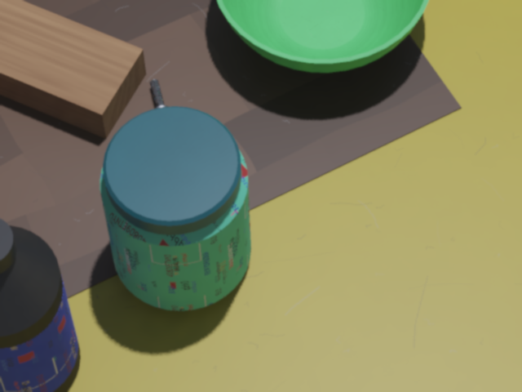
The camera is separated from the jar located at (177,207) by thirty-nine inches.
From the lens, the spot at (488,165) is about forty-four inches away.
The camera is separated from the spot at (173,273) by forty-one inches.
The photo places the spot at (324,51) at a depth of forty-six inches.
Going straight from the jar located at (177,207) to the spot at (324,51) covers nine inches.
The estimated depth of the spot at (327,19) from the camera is forty-six inches.
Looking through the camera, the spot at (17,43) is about forty-five inches away.
